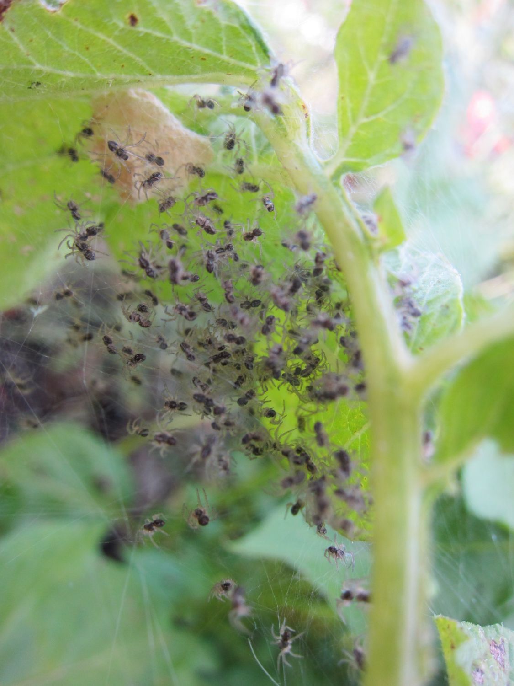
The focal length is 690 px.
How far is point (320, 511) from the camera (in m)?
0.08
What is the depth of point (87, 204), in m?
0.10
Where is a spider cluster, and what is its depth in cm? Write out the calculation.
Pixel: (234, 324)
Edges: (193, 98), (288, 629)
Size in the image = √((288 - 193)² + (629 - 98)²) = 539 px
Actual size ≈ 7.5 cm
Distance = focal length · actual size / size in the image = 690 · 7.5 / 539 = 9.6 cm
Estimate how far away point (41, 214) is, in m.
0.10
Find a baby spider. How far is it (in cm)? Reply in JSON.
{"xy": [285, 643], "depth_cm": 9.3}
